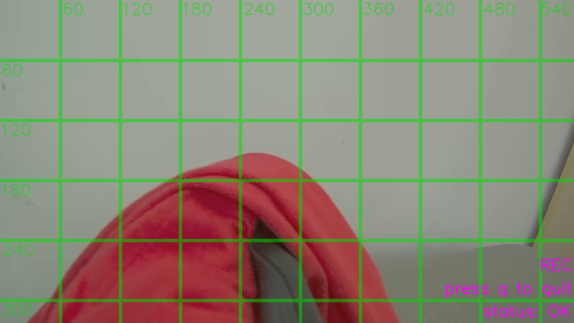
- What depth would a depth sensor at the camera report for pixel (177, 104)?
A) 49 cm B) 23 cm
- A)
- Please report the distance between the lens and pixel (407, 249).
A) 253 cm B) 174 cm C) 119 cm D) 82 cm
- D)
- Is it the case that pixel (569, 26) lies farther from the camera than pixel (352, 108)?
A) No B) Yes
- B)
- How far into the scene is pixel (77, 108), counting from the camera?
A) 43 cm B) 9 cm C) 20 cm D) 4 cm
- A)
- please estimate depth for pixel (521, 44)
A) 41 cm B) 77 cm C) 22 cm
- B)
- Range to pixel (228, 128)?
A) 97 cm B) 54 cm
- B)
